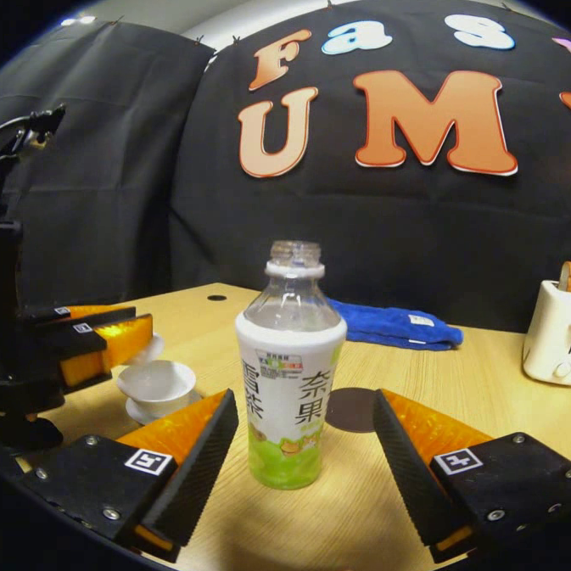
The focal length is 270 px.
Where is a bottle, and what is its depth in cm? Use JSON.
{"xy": [289, 373], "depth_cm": 12.8}
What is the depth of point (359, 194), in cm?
52.9
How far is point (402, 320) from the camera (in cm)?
47.2
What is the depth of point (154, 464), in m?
0.06
